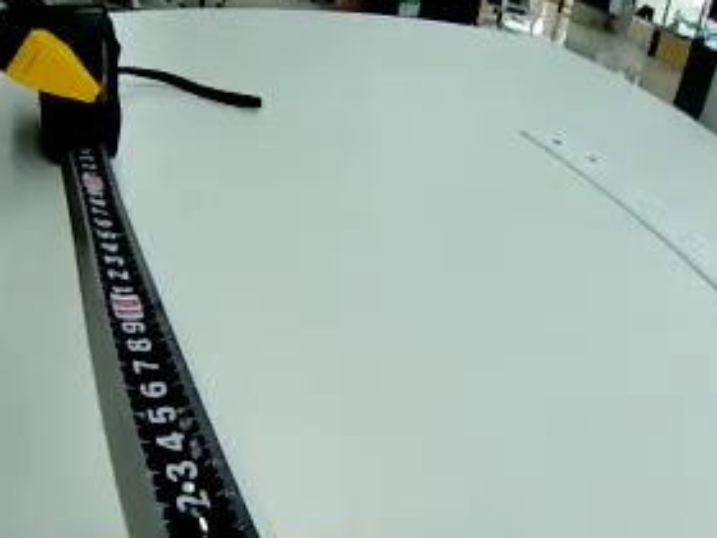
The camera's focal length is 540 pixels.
Prompt: Calculate the distance from the point at (195, 523) to the point at (62, 526). (in centimetres) Leave out the unit.
Response: 4.1

Prompt: What's the camera depth reading for the point at (252, 34) (centimetres)? Leave out the unit.
Response: 55.6

Prompt: What's the length of the vector from the point at (226, 313) to the point at (257, 395) (centimetres)? Leave out the unit.
Response: 4.1

